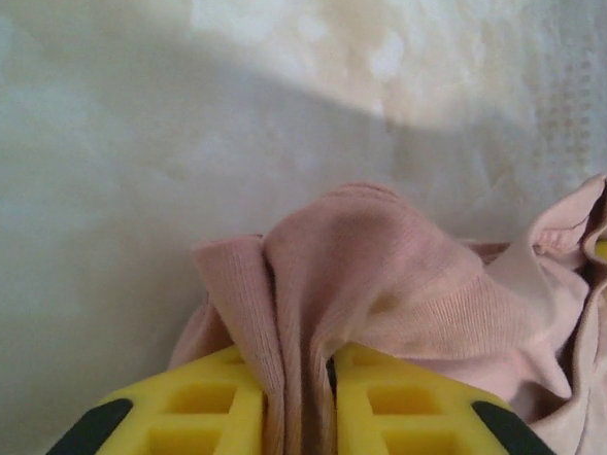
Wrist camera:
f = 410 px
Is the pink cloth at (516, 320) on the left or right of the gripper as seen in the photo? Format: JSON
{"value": "right"}
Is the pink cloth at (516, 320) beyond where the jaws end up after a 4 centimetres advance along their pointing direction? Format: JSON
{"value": false}
